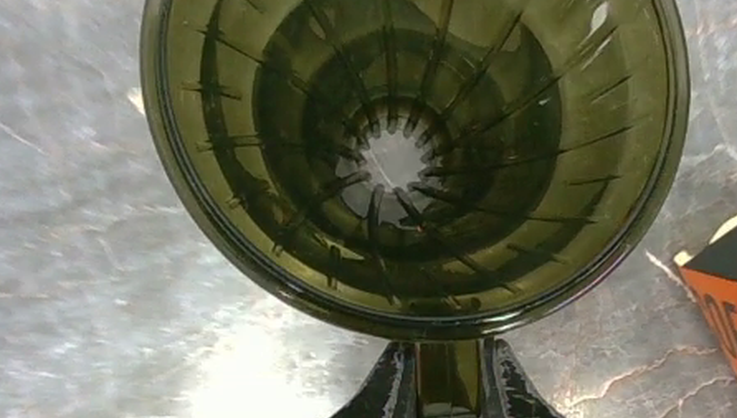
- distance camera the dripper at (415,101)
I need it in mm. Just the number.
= 222
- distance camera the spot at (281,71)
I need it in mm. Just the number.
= 183
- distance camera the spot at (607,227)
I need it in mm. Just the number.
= 141
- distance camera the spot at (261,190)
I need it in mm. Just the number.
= 162
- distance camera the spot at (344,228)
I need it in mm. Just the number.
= 197
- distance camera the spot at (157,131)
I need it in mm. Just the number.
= 136
